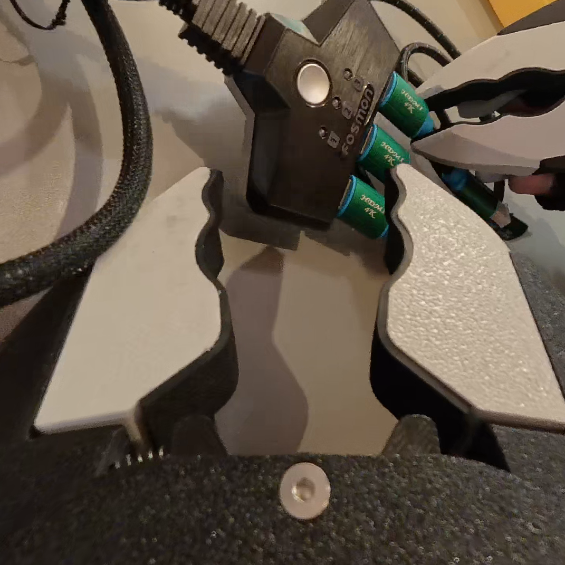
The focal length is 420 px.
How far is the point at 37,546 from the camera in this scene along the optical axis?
53mm

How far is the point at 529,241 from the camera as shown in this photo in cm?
33.1

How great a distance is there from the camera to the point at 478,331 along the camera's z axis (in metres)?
0.075

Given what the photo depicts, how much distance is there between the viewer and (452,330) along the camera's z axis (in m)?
0.075

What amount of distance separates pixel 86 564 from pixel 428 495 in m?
0.037

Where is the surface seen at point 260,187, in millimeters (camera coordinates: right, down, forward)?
(-7, -35, 146)

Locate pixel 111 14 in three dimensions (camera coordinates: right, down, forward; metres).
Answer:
(-0.051, -0.082, 0.118)

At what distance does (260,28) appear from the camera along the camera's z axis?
0.420 feet

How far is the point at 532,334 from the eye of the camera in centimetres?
7.4

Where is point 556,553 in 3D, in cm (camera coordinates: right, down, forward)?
(2.9, 2.7, 5.0)

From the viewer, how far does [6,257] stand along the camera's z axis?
0.116m

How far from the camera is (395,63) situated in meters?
0.161

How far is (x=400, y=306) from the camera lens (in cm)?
8.0
